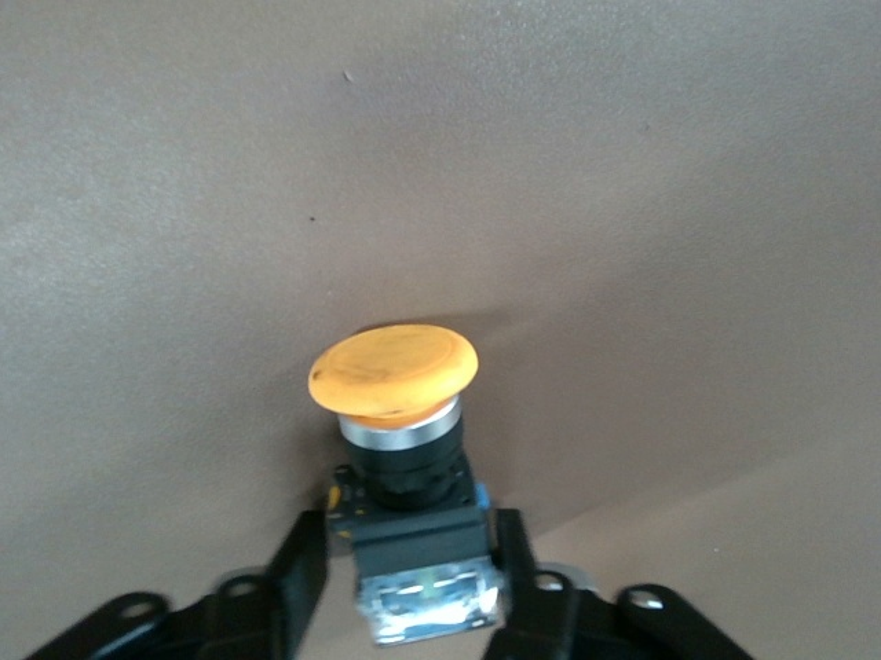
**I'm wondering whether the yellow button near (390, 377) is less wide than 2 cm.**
No.

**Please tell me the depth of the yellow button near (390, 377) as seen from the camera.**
4.3 in.

